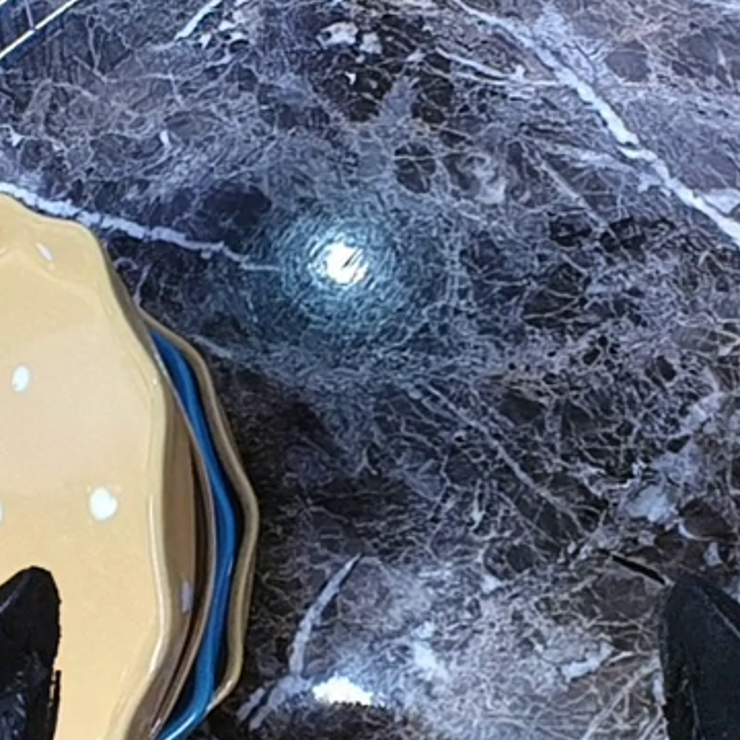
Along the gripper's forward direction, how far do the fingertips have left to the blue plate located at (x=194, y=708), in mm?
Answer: 31 millimetres
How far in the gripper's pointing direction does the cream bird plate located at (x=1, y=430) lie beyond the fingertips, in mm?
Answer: 84 millimetres
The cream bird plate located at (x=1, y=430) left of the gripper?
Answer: yep
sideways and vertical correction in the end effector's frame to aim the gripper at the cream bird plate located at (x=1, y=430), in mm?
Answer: left 106 millimetres, down 36 millimetres
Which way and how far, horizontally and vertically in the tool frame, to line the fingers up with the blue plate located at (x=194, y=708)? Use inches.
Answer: left 1.7 inches, down 3.4 inches
